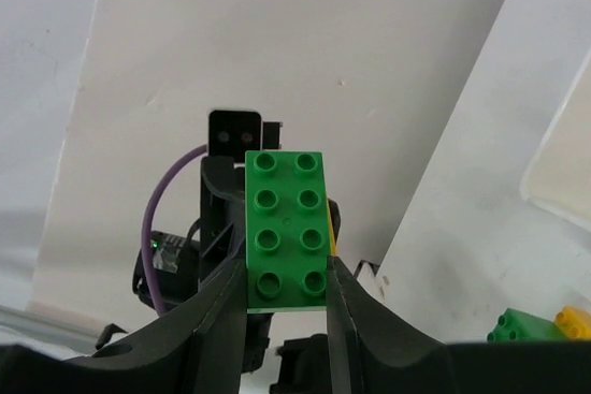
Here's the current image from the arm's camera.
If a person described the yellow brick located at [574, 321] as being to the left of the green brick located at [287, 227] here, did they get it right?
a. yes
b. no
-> b. no
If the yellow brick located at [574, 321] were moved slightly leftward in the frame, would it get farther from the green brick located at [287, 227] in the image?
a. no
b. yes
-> a. no
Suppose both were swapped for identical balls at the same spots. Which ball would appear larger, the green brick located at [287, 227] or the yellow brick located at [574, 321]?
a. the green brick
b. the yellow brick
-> a. the green brick
